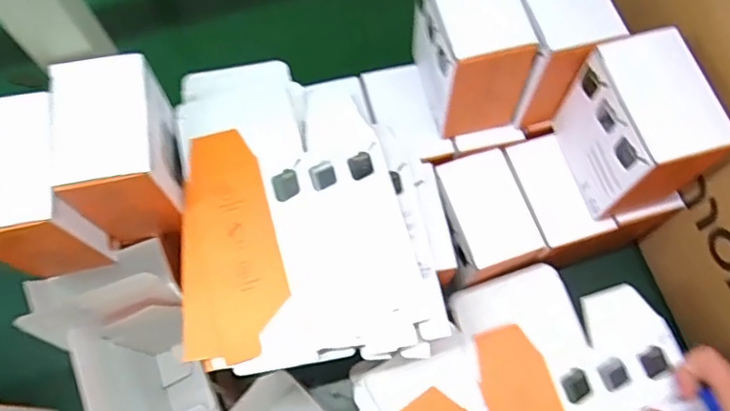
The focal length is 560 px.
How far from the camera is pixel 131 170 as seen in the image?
0.38 m

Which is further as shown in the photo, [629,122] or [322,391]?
[322,391]

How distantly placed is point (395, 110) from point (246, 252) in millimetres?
190

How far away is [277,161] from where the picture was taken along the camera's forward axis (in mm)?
457

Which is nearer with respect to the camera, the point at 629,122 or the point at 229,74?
the point at 629,122

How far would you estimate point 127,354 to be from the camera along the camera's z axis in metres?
0.47

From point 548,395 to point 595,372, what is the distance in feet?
0.14

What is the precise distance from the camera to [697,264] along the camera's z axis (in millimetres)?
487

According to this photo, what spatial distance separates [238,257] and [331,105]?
154 millimetres

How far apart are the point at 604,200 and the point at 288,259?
10.09 inches

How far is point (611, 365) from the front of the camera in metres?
0.45

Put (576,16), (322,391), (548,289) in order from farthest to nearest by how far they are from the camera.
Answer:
(322,391), (548,289), (576,16)

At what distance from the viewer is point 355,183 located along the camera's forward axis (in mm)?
452

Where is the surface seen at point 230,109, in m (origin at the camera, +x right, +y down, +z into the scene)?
(-0.113, -0.081, 0.477)

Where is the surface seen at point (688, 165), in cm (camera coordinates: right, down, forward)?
(26.1, -3.2, 45.6)

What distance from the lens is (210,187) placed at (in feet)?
1.48

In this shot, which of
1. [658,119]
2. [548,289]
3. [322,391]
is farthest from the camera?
[322,391]

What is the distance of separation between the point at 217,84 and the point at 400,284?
237 millimetres

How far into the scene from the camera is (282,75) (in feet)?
1.63

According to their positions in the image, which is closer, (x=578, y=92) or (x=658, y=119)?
(x=658, y=119)

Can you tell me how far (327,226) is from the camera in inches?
17.31

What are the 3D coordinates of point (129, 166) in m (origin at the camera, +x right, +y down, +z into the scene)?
(-0.157, -0.026, 0.376)
